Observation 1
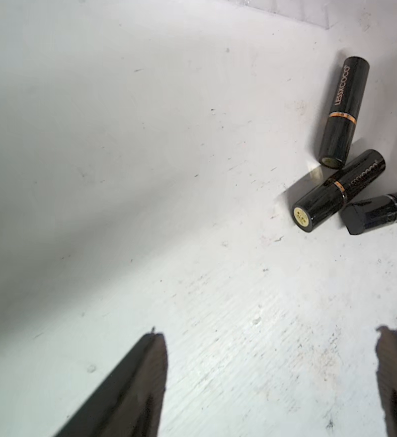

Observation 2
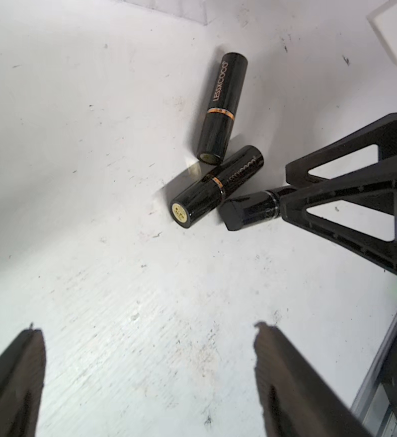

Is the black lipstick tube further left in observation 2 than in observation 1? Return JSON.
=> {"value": "yes"}
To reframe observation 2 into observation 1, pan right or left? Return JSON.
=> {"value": "left"}
